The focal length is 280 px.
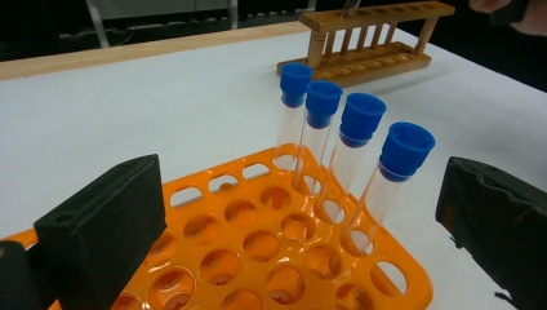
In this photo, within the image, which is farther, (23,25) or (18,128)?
(23,25)

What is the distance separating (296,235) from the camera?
0.525ft

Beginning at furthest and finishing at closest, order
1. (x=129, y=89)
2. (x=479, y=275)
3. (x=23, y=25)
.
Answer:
(x=23, y=25)
(x=129, y=89)
(x=479, y=275)

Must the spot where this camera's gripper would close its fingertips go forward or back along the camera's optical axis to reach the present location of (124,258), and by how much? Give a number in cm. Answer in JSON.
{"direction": "back", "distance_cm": 4.5}

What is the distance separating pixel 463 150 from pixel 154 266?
307mm

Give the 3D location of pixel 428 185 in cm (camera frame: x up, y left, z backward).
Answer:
(-2.7, -14.0, -25.0)

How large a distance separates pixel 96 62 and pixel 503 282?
0.477 m

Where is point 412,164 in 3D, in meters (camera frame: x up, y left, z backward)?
(-0.003, -0.050, -0.101)

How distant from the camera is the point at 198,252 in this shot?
0.135 m

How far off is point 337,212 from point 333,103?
60 millimetres

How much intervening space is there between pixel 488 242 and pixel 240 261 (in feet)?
0.324

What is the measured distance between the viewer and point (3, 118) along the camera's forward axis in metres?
0.264

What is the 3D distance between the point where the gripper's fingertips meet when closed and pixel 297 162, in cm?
4.8

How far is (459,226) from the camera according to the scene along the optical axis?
0.078 m

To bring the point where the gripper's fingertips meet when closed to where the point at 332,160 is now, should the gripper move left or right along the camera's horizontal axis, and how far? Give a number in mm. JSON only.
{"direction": "right", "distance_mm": 20}

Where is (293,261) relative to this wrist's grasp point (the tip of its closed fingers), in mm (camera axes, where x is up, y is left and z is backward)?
(-44, 0, -23)

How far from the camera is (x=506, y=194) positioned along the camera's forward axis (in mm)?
64

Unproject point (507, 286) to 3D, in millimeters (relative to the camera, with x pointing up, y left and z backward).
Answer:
(-31, -56, -66)

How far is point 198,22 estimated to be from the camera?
2.128 m

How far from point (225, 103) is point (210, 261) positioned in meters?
0.208

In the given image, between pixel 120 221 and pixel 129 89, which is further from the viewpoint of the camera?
pixel 129 89

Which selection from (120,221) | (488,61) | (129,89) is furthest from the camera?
(488,61)

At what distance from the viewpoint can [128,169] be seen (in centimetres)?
7.4

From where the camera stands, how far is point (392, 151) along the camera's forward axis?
0.102 metres

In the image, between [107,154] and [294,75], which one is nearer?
[294,75]

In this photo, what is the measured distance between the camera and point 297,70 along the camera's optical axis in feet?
0.474

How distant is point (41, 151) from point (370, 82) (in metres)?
0.376
